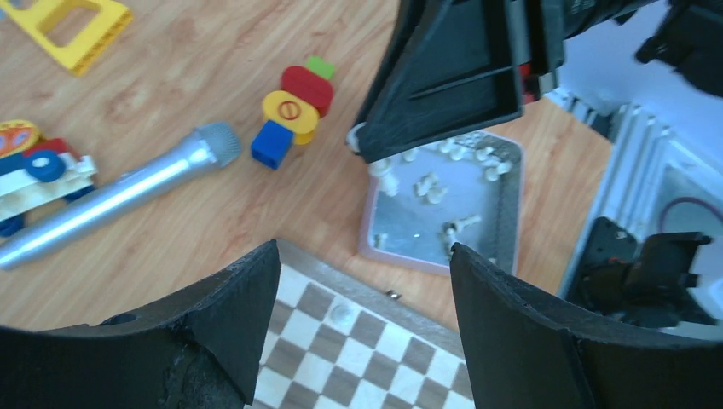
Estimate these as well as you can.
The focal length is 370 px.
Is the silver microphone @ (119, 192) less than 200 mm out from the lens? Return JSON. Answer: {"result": false}
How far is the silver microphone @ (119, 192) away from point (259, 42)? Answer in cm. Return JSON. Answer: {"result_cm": 24.1}
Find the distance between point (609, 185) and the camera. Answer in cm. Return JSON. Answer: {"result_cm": 53.2}
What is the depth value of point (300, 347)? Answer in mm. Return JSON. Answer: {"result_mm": 361}
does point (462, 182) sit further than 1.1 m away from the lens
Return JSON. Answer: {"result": false}
